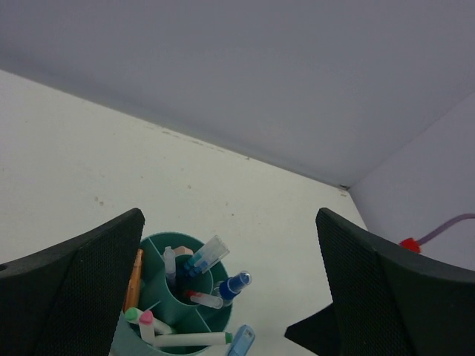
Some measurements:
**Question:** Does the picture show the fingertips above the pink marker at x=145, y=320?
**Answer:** Yes.

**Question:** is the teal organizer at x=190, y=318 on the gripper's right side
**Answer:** No.

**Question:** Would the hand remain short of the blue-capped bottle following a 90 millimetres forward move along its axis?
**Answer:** No.

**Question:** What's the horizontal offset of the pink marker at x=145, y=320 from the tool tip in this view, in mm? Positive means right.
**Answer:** -79

